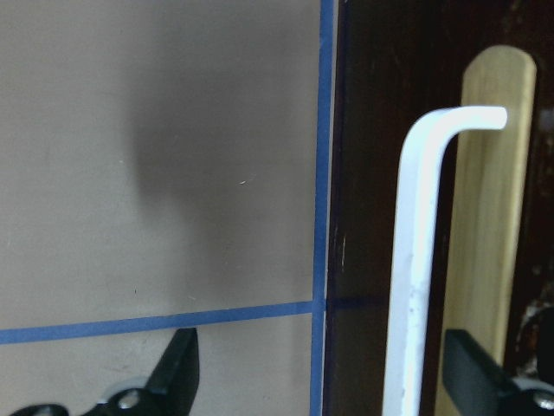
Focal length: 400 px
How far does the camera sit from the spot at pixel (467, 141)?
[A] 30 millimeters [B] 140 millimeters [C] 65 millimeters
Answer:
B
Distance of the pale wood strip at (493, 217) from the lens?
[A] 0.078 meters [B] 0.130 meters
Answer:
B
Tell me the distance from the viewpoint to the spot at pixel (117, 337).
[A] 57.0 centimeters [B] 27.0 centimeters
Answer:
B
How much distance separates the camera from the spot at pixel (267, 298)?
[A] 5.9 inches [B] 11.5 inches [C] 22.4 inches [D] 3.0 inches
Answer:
B
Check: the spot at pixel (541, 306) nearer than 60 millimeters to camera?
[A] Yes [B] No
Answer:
B
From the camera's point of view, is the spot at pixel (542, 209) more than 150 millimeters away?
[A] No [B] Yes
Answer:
A
